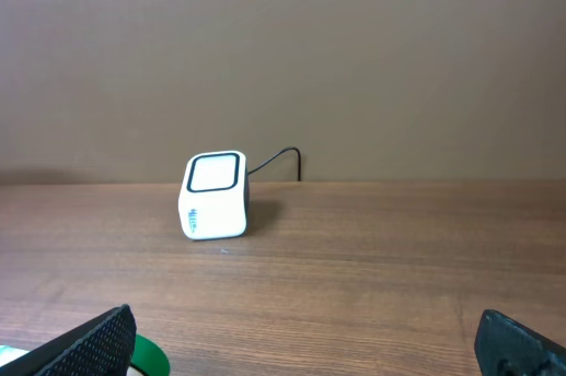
For a two-finger grasp, how wide is the white rounded-square barcode scanner @ <212, 202>? Answer in a sentence.
I'd say 9.3 cm.
How far does the camera sit from the white rounded-square barcode scanner @ <212, 202>? Tell me briefly.
47.5 cm from the camera.
